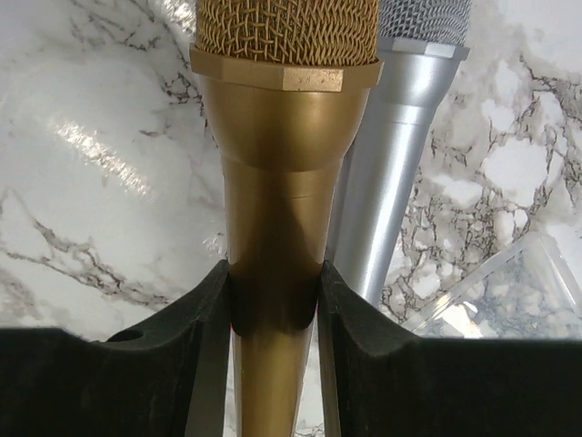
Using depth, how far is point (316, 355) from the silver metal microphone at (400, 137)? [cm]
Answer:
17.2
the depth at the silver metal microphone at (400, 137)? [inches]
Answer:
6.6
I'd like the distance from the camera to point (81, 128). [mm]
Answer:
170
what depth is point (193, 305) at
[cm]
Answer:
9.4
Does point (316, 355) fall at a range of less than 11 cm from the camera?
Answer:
No.
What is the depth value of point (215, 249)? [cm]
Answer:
21.1
